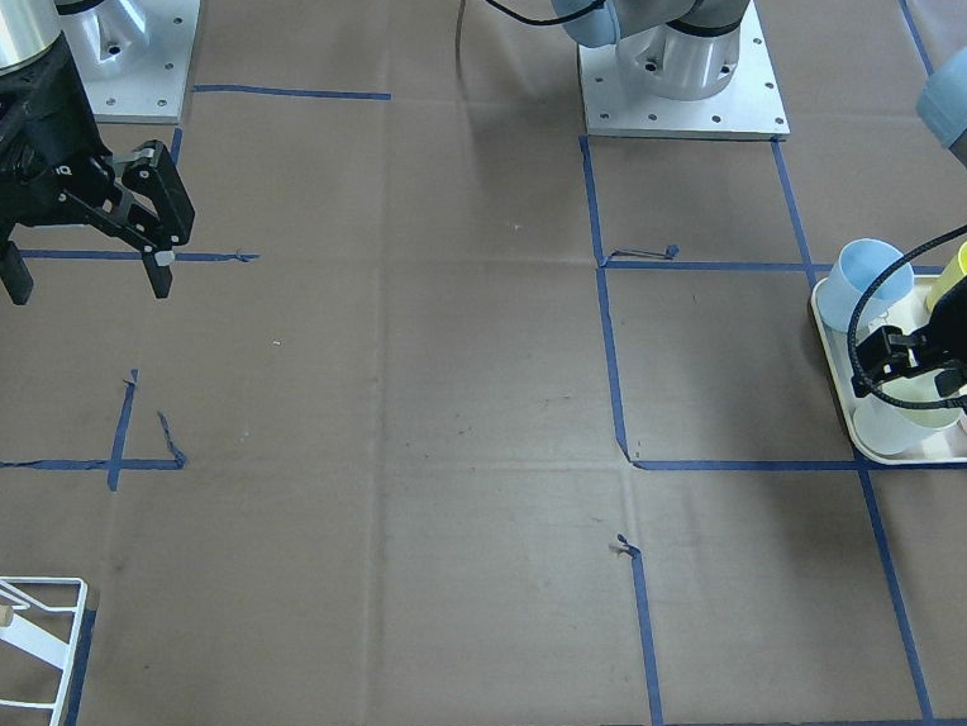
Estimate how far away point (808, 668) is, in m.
0.778
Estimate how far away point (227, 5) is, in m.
1.158
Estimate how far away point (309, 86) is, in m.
1.096
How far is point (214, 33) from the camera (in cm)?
113.8
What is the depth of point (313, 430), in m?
0.870
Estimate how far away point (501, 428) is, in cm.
87.6
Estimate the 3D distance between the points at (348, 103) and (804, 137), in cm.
56.5
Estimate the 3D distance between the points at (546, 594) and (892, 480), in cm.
36.8
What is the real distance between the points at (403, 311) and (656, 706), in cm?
45.2
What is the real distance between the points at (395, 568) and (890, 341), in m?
0.472
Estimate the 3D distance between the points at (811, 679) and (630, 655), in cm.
15.9
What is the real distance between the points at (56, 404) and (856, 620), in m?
0.783
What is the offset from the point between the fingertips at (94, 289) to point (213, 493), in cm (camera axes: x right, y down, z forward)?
1.1, 18.0, 25.2
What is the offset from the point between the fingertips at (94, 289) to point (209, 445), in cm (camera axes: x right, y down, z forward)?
0.0, 13.8, 27.8
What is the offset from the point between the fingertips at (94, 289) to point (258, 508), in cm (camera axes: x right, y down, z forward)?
5.4, 19.4, 24.9
